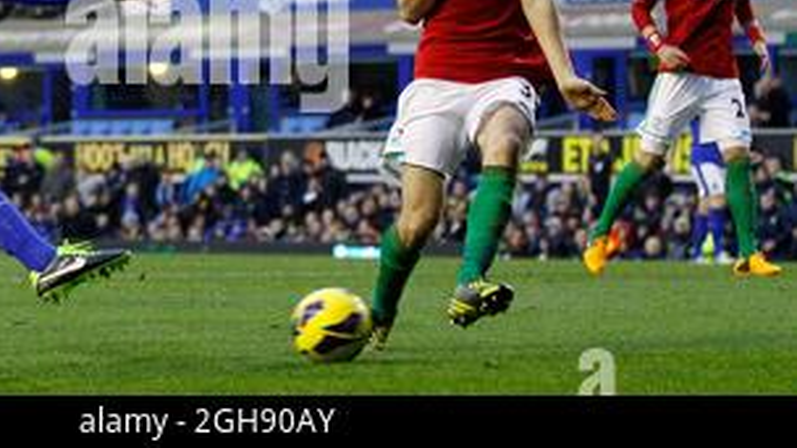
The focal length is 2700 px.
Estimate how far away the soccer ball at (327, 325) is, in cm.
1036.7
